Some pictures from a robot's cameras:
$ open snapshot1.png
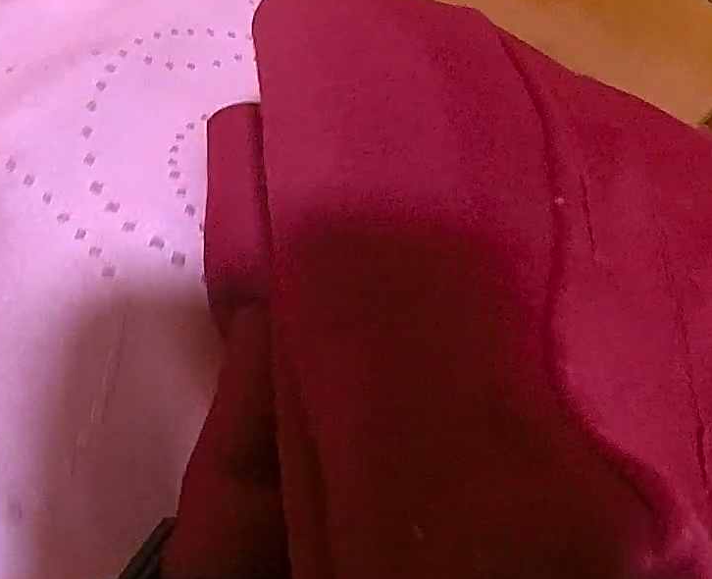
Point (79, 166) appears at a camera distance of 6 in.
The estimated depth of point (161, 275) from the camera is 6 in.
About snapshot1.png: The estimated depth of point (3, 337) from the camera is 5 in.
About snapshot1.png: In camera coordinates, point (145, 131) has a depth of 7 in.
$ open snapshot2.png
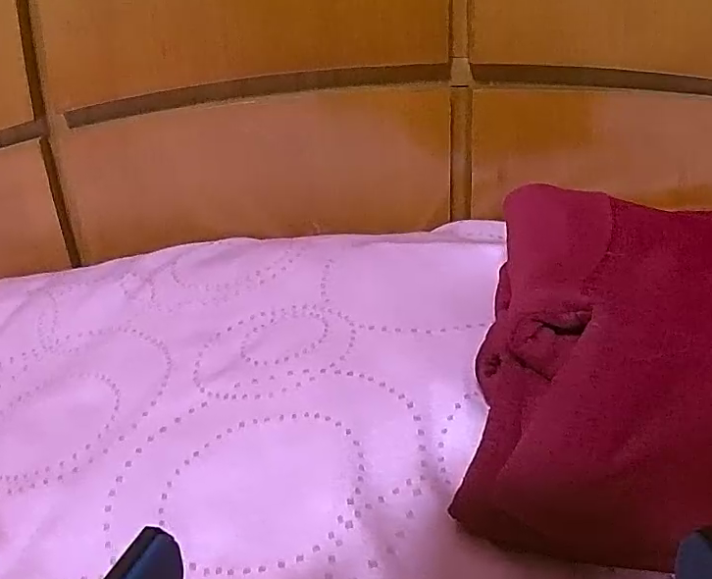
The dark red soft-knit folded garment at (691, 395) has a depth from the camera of 9 in.
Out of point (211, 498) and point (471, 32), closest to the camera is point (211, 498).
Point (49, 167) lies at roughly 21 in from the camera.
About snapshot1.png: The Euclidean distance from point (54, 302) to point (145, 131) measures 3 in.
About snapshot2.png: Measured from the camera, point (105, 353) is 16 in away.
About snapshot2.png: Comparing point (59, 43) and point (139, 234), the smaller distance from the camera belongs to point (59, 43).
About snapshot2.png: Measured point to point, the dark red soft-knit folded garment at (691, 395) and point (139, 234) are 20 in apart.
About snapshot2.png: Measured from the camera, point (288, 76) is 20 in away.
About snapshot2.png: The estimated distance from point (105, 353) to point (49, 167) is 10 in.
